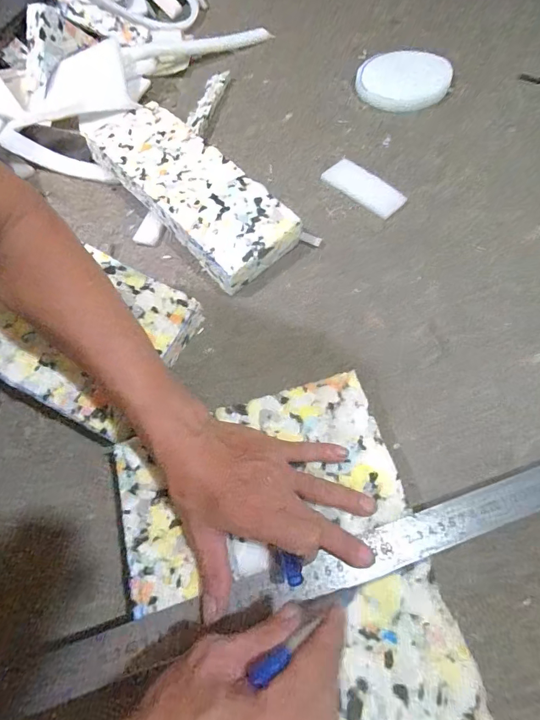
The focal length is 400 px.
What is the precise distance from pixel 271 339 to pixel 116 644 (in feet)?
0.960

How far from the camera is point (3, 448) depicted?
1.290 feet

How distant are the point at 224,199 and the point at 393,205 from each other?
0.233 metres

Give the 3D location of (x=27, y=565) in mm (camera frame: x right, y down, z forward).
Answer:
(-211, 176, 358)

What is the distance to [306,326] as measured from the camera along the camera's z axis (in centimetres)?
45.4

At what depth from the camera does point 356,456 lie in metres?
0.353

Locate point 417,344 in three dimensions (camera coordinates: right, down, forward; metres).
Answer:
(0.165, -0.020, 0.444)

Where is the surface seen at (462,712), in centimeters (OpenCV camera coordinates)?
(12.8, 23.2, 28.9)

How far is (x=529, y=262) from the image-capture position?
49.6 cm

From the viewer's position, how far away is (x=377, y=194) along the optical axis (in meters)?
0.526

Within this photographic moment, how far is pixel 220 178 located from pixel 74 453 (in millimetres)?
348

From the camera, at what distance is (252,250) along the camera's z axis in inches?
17.25

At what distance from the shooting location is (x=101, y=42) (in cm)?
60.7

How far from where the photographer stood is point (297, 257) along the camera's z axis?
488 mm

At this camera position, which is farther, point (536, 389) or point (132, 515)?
point (536, 389)

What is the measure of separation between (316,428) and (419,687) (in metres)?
0.185

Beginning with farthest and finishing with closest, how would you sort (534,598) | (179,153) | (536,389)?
(179,153) → (536,389) → (534,598)

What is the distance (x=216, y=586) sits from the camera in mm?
300

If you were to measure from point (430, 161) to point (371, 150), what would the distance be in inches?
3.85

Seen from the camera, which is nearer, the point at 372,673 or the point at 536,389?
the point at 372,673

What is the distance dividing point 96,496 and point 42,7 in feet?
2.320

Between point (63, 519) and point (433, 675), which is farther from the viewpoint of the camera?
point (63, 519)

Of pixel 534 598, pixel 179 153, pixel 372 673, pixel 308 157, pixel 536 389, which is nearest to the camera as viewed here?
pixel 372 673
